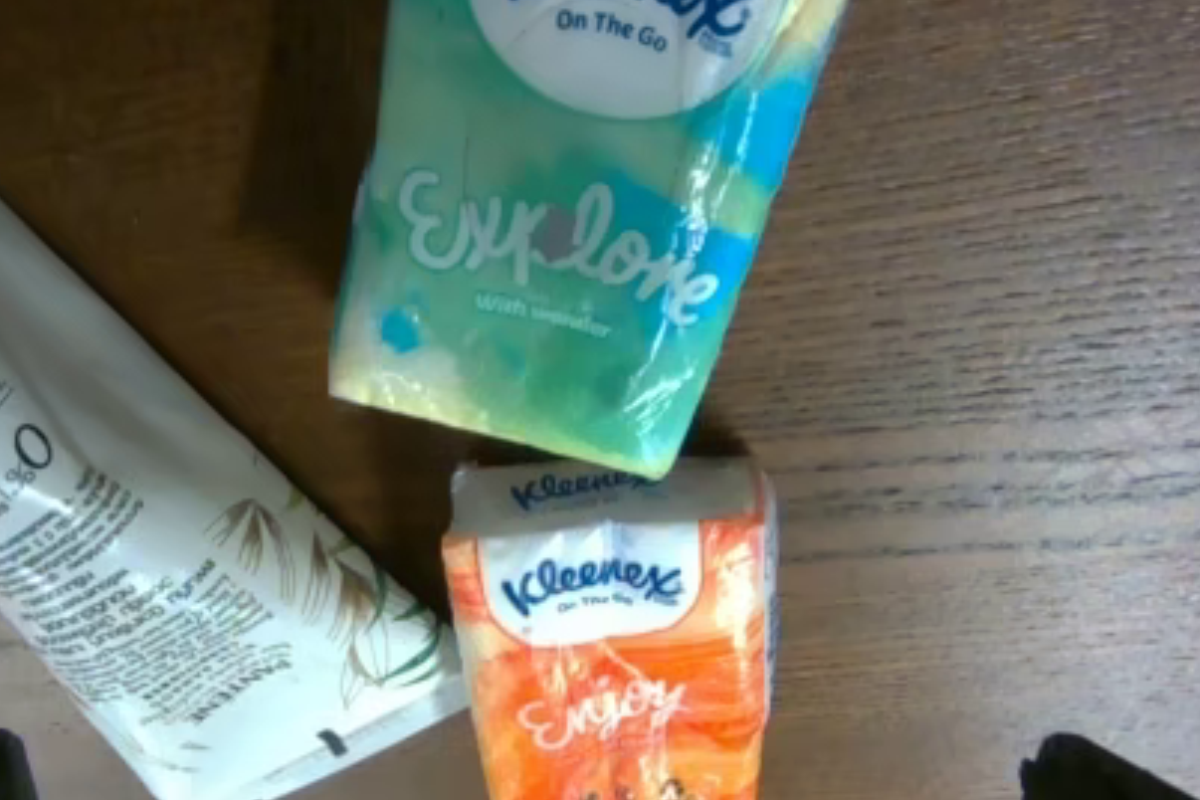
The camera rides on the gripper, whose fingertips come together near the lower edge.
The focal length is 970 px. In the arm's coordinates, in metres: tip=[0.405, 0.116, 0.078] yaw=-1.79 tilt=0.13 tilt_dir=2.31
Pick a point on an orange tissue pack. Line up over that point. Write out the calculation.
Orange tissue pack: at (610, 640)
Spot straight below the gripper: (557, 386)
Error right in the picture: about 0.011 m
Error up in the picture: about -0.036 m
Picture right, in the arm's axes = (cos(yaw), sin(yaw)) = (cos(-1.79), sin(-1.79)) = (-0.217, -0.976)
Picture up, in the arm's axes = (-sin(yaw), cos(yaw)) = (0.976, -0.217)
Move = error right * picture right + error up * picture up = 0.011 * (-0.217, -0.976) + (-0.036) * (0.976, -0.217) = (-0.038, -0.003) m
Target = tip + move = (0.405, 0.116) + (-0.038, -0.003) = (0.367, 0.113) m
Length of the move = sqrt((-0.038)^2 + (-0.003)^2) = 0.038 m
Lined up already (within 0.02 m)? 0.038 >= 0.02, so no
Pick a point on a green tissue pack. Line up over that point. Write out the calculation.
Green tissue pack: at (598, 183)
Spot straight below the gripper: (557, 386)
Error right in the picture: about 0.005 m
Error up in the picture: about 0.045 m
Picture right, in the arm's axes = (cos(yaw), sin(yaw)) = (cos(-1.79), sin(-1.79)) = (-0.217, -0.976)
Picture up, in the arm's axes = (-sin(yaw), cos(yaw)) = (0.976, -0.217)
Move = error right * picture right + error up * picture up = 0.005 * (-0.217, -0.976) + 0.045 * (0.976, -0.217) = (0.043, -0.015) m
Target = tip + move = (0.405, 0.116) + (0.043, -0.015) = (0.448, 0.101) m
Length of the move = sqrt(0.043^2 + (-0.015)^2) = 0.046 m
Lined up already (within 0.02 m)? 0.046 >= 0.02, so no
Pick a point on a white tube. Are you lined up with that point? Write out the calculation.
White tube: at (19, 410)
Spot straight below the gripper: (557, 386)
Error right in the picture: about -0.073 m
Error up in the picture: about 0.014 m (as if seen from straight overhead; perspective puts the point's pixel below the landing spot)
Picture right, in the arm's axes = (cos(yaw), sin(yaw)) = (cos(-1.79), sin(-1.79)) = (-0.217, -0.976)
Picture up, in the arm's axes = (-sin(yaw), cos(yaw)) = (0.976, -0.217)
Move = error right * picture right + error up * picture up = -0.073 * (-0.217, -0.976) + 0.014 * (0.976, -0.217) = (0.030, 0.068) m
Target = tip + move = (0.405, 0.116) + (0.030, 0.068) = (0.435, 0.184) m
Length of the move = sqrt(0.030^2 + 0.068^2) = 0.074 m
Lined up (within 0.02 m)? 0.074 >= 0.02, so no
